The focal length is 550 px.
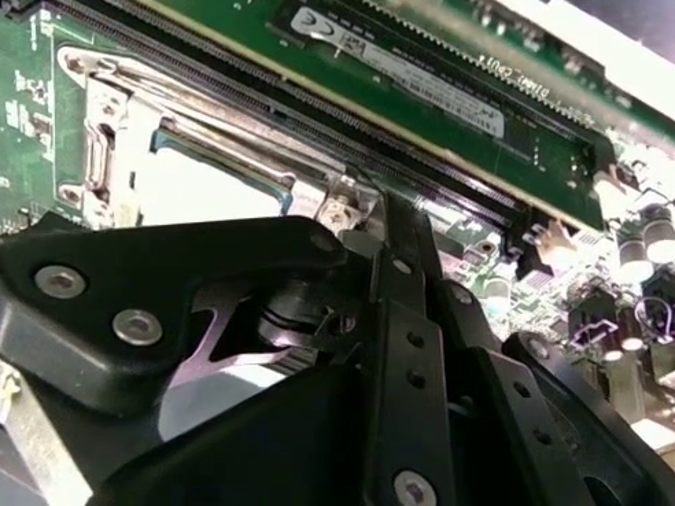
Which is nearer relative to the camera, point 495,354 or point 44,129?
point 495,354

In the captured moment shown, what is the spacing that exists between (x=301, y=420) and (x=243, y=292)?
32mm

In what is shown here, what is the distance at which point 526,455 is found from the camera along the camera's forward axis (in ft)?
0.25

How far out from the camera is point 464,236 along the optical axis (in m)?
0.16

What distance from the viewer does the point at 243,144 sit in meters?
0.15

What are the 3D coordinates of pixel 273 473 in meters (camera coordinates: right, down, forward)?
(-0.008, 0.027, 0.067)

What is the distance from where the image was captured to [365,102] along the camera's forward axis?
101 mm

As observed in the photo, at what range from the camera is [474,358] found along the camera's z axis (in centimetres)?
10.1

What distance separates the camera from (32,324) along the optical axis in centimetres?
6.9

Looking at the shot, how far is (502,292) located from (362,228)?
0.171 ft

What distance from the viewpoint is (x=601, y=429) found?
10.3 centimetres

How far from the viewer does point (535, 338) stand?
0.13 meters

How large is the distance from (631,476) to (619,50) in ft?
0.26

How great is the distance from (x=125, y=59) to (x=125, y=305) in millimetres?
92

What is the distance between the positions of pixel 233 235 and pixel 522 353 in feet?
0.22

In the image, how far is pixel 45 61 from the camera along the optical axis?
0.498 feet

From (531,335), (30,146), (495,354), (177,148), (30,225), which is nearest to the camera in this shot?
(495,354)

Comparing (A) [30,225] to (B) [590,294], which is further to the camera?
(A) [30,225]

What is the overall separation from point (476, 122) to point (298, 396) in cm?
6.7

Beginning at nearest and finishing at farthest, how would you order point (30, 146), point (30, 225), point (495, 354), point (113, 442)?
point (113, 442) < point (495, 354) < point (30, 146) < point (30, 225)

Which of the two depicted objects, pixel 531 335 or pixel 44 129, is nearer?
pixel 531 335

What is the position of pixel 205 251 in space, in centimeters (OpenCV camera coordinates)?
(-2.3, 0.0, 9.6)

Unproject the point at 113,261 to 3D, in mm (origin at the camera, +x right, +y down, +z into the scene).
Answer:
(-34, 1, 84)
